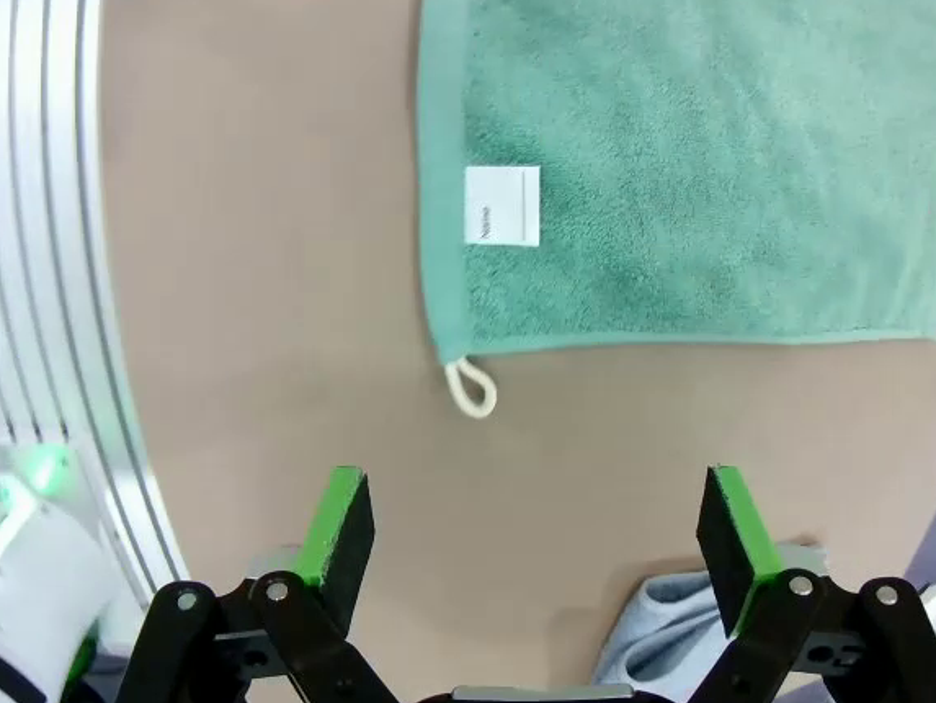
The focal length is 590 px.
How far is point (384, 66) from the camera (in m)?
0.210
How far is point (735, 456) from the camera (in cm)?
32.7
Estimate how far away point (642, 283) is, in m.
0.259
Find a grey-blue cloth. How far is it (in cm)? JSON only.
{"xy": [677, 626], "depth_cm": 36.3}
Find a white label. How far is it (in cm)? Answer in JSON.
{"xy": [500, 205], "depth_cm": 23.6}
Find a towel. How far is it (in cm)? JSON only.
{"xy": [724, 139], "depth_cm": 25.2}
